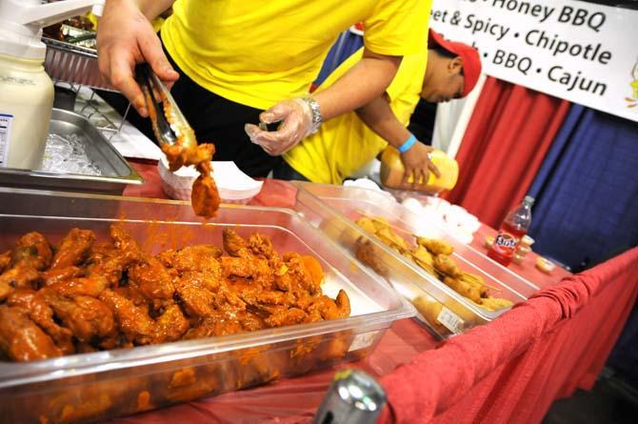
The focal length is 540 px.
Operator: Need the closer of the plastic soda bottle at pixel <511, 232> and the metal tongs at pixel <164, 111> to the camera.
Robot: The metal tongs
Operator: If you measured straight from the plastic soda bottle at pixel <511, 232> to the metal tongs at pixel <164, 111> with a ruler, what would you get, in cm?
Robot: 107.1 centimetres
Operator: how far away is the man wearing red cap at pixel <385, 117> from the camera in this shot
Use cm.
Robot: 152.2 centimetres
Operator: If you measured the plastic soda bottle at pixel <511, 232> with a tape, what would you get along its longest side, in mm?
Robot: 202 millimetres
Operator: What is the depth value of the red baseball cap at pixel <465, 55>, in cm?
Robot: 171.6 centimetres
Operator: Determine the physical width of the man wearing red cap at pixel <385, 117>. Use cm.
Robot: 42.5 centimetres
